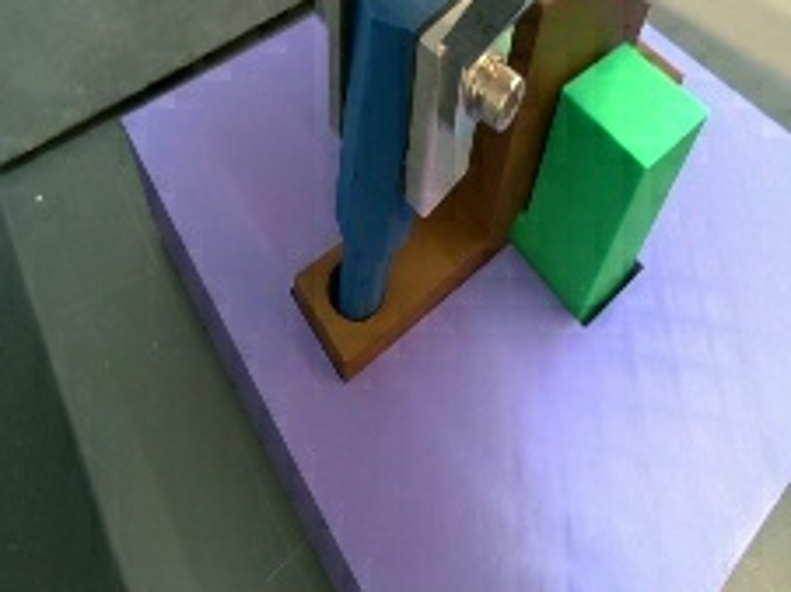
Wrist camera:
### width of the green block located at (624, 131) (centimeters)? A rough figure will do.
about 4 centimeters

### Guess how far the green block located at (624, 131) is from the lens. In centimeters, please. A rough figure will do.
about 15 centimeters

